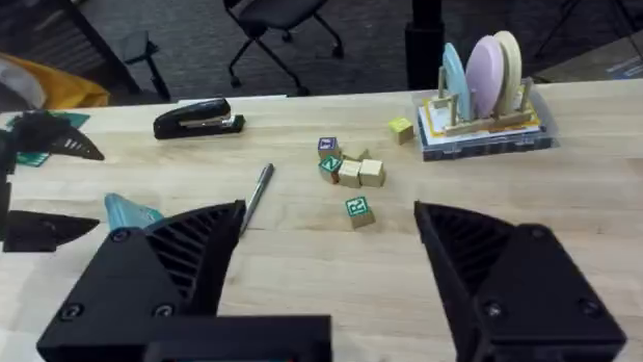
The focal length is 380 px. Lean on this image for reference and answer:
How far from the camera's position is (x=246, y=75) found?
2478 millimetres

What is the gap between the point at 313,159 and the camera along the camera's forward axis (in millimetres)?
650

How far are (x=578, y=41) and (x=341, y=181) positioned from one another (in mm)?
2180

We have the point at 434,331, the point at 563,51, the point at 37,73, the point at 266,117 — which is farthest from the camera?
the point at 563,51

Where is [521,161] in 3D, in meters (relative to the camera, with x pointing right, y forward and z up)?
(0.298, 0.560, 0.029)

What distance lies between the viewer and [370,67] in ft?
7.444

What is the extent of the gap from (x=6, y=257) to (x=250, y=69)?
6.779ft

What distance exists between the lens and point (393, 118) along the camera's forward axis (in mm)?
677

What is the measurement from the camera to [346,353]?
439 millimetres

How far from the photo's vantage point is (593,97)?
61.5cm

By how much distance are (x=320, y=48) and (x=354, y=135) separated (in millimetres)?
2012

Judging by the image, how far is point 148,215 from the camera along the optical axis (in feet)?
1.853

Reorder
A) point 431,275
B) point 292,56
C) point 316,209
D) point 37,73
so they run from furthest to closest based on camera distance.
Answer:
point 292,56, point 37,73, point 316,209, point 431,275

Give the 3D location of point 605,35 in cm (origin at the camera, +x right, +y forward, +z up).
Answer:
(156.5, 205.9, 80.1)

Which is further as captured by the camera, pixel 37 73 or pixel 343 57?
pixel 343 57

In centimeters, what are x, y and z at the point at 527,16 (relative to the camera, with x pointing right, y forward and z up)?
(127.7, 232.2, 102.5)

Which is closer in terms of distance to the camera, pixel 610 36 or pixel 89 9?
pixel 610 36

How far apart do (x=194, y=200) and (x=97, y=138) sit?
346mm

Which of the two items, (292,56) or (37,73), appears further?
(292,56)

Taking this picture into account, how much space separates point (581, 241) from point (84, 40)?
181.3 centimetres

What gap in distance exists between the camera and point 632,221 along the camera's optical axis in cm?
46.9

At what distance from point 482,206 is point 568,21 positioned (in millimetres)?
2303

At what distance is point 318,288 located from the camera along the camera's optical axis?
0.497m
